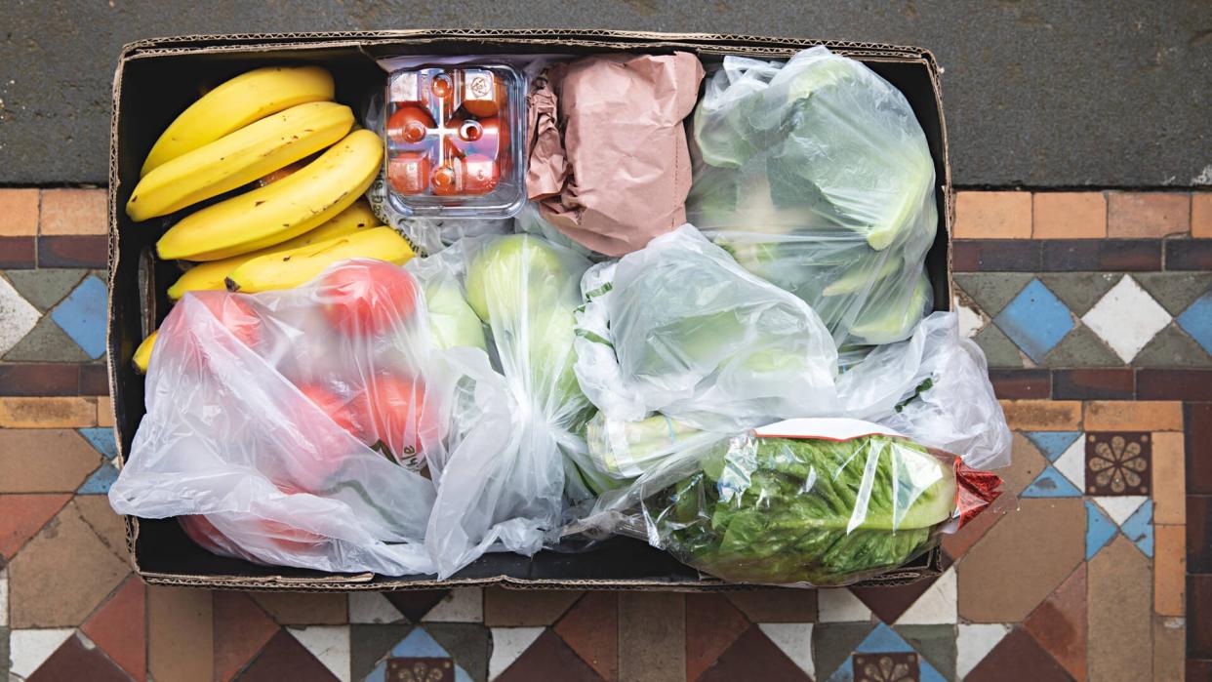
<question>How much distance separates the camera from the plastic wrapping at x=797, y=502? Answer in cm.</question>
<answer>76.5 centimeters</answer>
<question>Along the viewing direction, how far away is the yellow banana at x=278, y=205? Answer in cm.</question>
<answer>83.5 centimeters</answer>
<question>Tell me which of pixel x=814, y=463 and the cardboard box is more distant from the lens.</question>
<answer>The cardboard box</answer>
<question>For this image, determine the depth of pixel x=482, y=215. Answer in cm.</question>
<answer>89.3 centimeters</answer>
